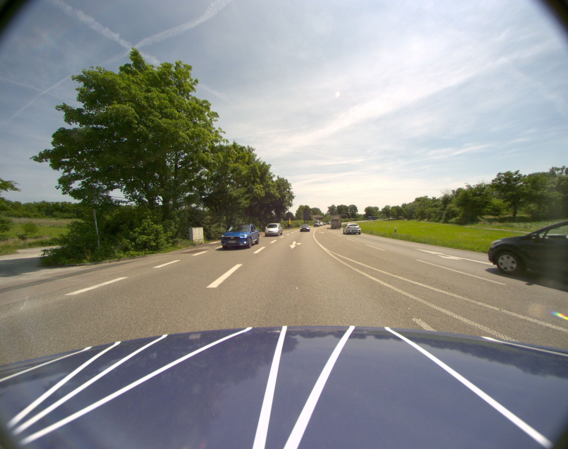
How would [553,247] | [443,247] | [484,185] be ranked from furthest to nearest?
[484,185] → [443,247] → [553,247]

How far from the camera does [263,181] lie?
32.0 m

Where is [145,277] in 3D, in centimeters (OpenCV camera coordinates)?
(-483, 175, 688)

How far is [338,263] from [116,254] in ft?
37.8

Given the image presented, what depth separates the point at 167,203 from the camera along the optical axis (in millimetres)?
16211

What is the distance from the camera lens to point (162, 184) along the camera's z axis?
15.4 m

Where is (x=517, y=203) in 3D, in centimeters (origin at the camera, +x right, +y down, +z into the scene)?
(6944, -702, 5963)

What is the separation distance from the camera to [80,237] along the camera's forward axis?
417 inches

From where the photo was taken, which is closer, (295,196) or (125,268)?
(125,268)

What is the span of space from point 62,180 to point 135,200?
3160 millimetres

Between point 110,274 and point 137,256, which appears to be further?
point 137,256

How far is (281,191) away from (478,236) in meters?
28.1

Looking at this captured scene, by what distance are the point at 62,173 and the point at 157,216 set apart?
18.8ft

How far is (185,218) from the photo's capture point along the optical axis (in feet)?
60.1

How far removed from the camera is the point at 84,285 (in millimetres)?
6130

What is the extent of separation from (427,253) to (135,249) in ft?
52.6

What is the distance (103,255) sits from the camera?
10.9 meters

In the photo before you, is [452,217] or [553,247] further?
[452,217]

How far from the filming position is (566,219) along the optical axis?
53.1m

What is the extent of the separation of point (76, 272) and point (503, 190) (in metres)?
96.5

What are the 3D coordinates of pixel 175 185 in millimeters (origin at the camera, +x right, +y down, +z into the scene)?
(-8533, -3180, 15497)

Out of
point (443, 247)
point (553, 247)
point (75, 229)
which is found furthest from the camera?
point (443, 247)

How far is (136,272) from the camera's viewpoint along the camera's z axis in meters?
7.69
